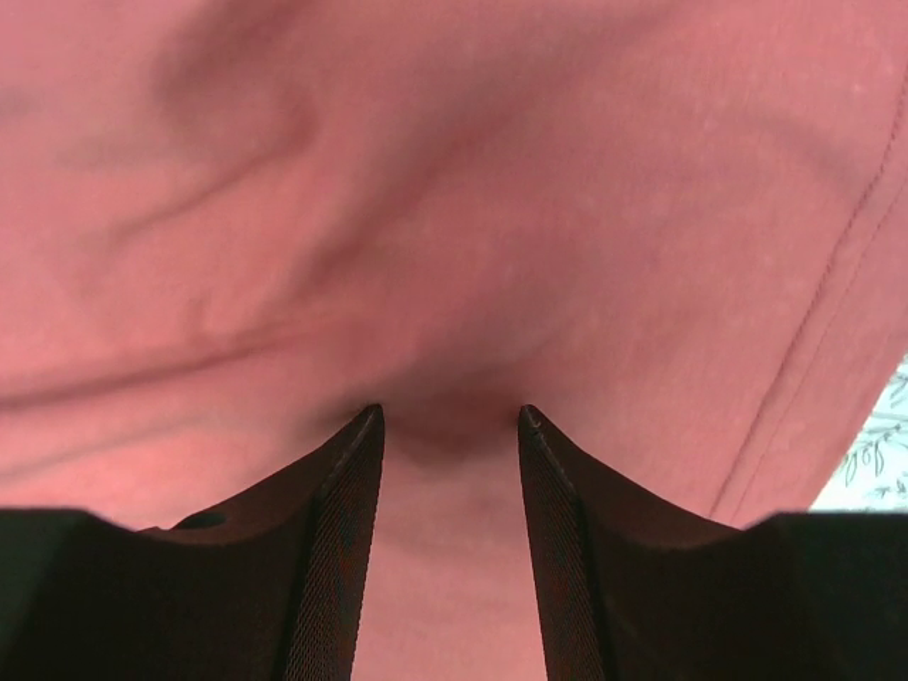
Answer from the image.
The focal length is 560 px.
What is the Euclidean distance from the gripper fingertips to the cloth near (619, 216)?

approximately 67 mm

